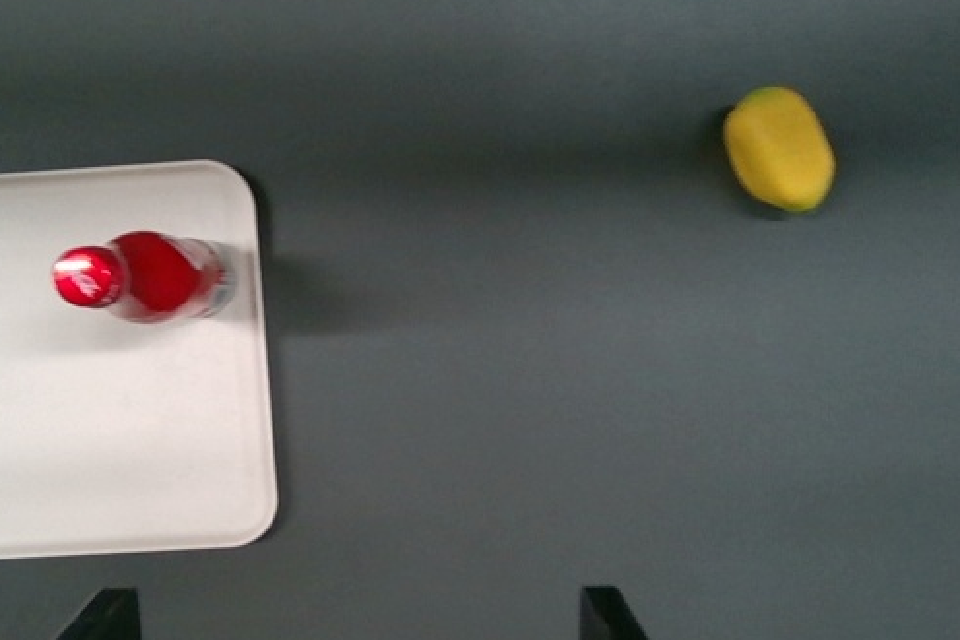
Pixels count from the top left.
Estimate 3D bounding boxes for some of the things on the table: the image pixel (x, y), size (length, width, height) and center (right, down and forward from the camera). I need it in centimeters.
- yellow mango: [776, 146], [8.0, 5.0, 4.9], [18.9, -10.8, 51.4] cm

